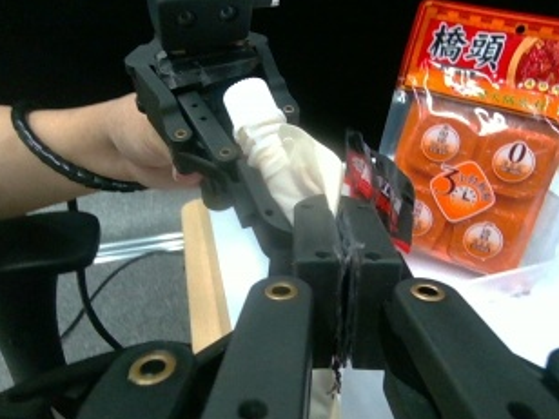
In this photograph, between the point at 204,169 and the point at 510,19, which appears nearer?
the point at 204,169

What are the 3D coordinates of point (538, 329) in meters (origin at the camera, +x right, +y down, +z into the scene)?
(0.238, 0.110, 0.353)

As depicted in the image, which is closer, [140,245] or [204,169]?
[204,169]

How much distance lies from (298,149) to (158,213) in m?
1.549

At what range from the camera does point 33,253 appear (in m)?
0.402

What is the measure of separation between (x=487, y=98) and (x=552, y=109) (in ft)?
0.184

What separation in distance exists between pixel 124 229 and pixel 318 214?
1558 mm

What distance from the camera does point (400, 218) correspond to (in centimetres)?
29.3

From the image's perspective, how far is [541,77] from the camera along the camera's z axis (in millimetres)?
352

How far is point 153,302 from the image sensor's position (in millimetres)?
1247

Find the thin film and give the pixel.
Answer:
(380, 189)

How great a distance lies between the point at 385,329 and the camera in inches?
3.03

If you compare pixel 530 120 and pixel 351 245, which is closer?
pixel 351 245

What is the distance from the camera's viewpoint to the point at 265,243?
144 millimetres

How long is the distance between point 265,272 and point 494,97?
0.932ft

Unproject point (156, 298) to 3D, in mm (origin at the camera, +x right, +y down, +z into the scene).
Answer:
(-387, 282, 1260)

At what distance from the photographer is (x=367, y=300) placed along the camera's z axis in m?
0.080

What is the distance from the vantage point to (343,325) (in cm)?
8.3
